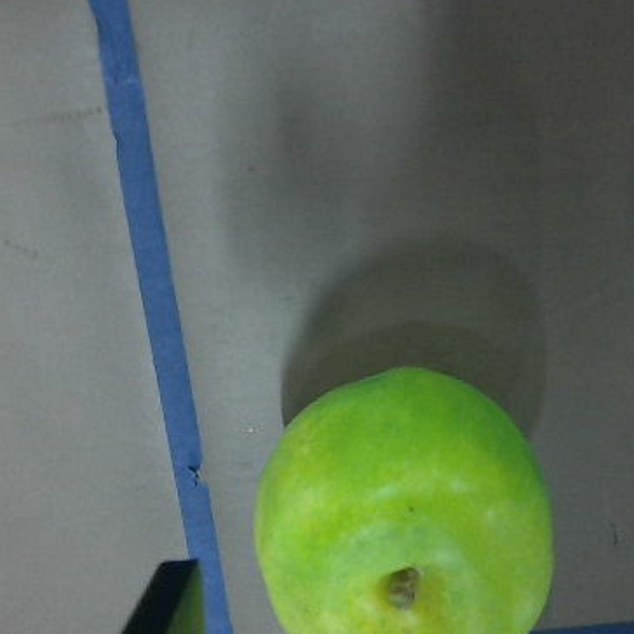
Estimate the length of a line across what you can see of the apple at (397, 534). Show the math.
Actual span ≈ 7.6 cm
Edge pixels: (263, 579), (544, 485)
Span in the image = √((544 - 263)² + (579 - 485)²) = 296 px
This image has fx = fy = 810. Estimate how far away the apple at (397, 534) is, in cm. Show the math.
Distance from the camera = focal length × actual span / span in the image = 810 × 7.6 / 296 = 20.8 cm
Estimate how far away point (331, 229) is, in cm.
23.3
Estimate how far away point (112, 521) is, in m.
0.266
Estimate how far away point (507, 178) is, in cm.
22.9
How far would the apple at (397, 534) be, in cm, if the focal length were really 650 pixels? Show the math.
Distance from the camera = focal length × actual span / span in the image = 650 × 7.6 / 296 = 16.7 cm
